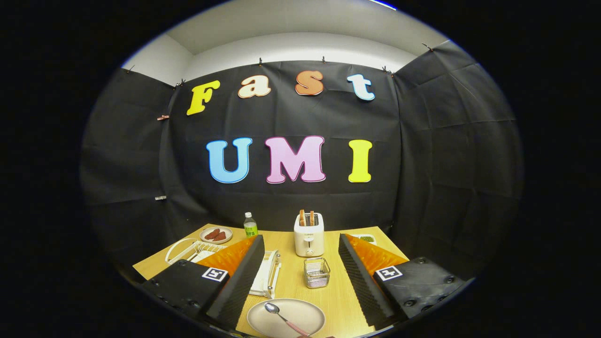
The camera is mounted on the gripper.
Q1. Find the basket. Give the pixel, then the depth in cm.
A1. (x=316, y=272), 44.1 cm

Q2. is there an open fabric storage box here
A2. No

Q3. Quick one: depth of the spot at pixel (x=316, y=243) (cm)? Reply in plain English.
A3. Around 55.8 cm.

